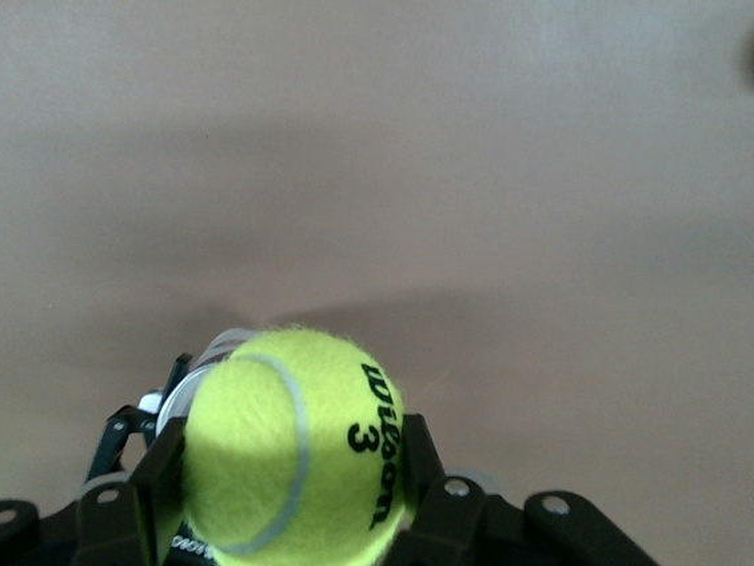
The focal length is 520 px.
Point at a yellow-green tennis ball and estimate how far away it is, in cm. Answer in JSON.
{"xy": [292, 429], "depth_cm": 12.1}
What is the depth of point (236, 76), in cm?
46.8
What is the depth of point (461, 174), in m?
0.47
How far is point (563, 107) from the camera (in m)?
0.44
